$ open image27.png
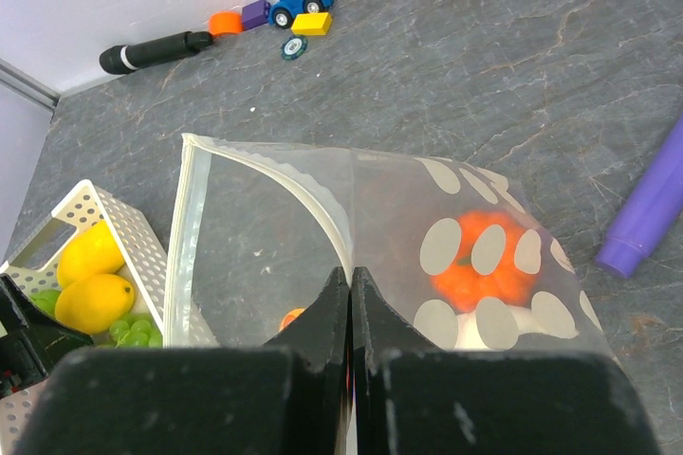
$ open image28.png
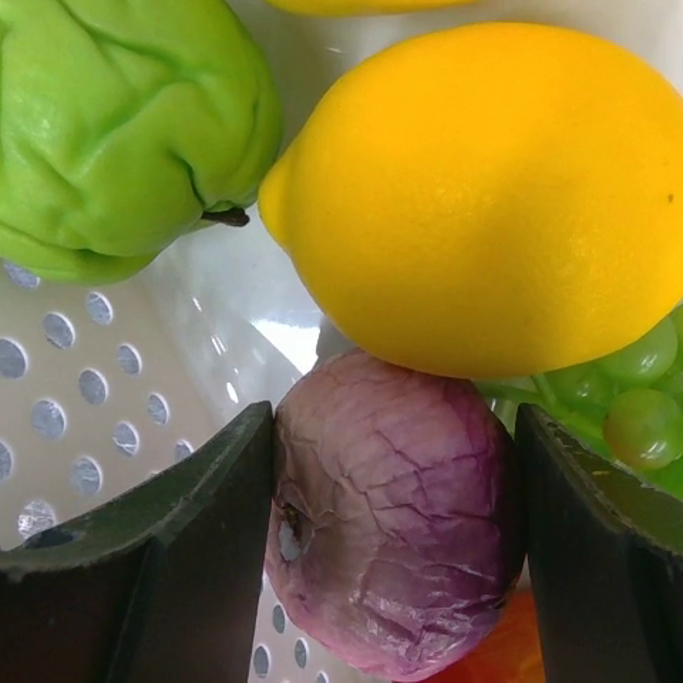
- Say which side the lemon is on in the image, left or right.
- right
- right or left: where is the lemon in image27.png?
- left
